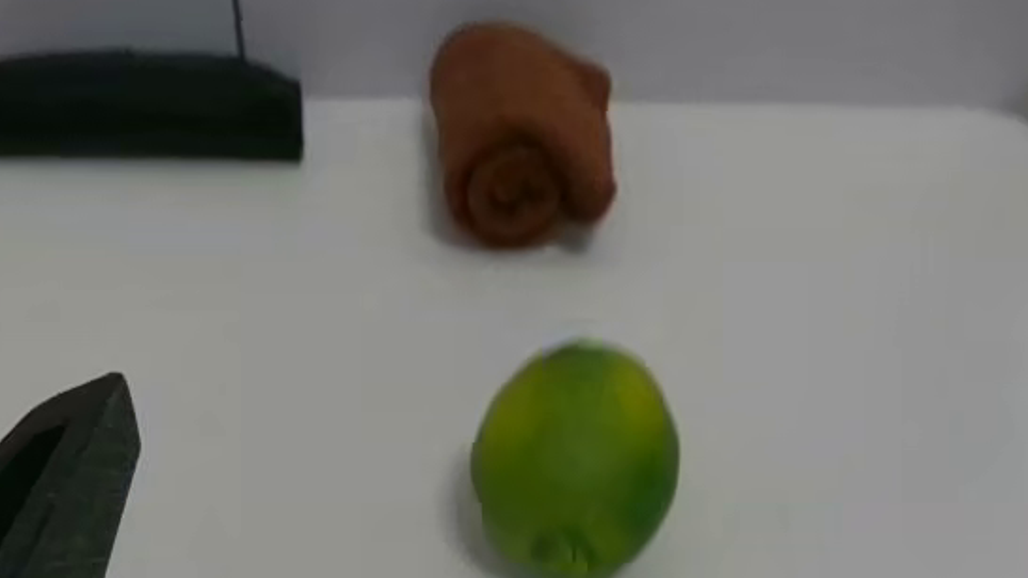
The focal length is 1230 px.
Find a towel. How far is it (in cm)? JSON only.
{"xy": [524, 134], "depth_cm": 48.9}
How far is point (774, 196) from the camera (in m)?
0.571
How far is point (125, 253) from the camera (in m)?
0.529
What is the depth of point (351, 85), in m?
0.624
